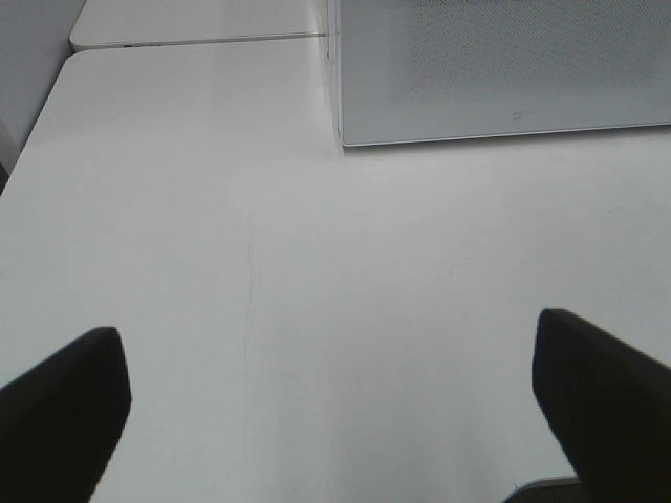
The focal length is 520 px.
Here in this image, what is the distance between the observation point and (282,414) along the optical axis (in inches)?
14.59

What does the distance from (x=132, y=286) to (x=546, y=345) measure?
398mm

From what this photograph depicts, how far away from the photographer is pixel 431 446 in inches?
13.91

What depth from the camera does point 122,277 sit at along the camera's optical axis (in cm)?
45.4

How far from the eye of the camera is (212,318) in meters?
0.424

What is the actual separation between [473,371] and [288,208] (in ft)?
0.739

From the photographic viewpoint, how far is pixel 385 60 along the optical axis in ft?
1.501

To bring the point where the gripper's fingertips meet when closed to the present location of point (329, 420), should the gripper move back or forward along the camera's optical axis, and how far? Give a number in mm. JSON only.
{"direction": "forward", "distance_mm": 246}

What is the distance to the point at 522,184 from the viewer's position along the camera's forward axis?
20.08 inches

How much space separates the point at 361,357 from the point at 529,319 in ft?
0.456

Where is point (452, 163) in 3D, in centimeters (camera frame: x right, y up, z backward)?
(12.2, 6.7, -53.3)

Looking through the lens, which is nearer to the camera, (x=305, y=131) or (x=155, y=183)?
(x=155, y=183)

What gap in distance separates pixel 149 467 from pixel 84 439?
0.286 m

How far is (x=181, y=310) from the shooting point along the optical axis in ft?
1.409

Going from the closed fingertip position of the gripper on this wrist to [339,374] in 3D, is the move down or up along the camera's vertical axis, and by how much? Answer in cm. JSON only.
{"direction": "down", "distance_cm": 7.8}

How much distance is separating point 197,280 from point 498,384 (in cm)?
25.7

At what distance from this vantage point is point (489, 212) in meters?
0.488

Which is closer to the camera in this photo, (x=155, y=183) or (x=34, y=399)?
(x=34, y=399)

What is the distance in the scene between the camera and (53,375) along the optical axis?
94 mm

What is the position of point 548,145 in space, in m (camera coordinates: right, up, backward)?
(0.226, 0.088, -0.546)

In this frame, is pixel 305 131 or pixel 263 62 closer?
pixel 305 131

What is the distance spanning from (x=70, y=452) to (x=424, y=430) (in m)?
0.302

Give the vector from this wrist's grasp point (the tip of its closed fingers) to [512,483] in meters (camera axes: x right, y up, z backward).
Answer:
(0.115, -0.133, -0.217)

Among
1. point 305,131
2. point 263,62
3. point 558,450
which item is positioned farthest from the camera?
point 263,62

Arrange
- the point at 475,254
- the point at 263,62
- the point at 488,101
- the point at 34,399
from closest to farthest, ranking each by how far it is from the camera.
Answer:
the point at 34,399, the point at 475,254, the point at 488,101, the point at 263,62

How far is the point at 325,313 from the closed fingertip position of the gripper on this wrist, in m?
0.305

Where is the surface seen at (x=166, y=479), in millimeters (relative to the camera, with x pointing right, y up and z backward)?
(-111, -166, -345)
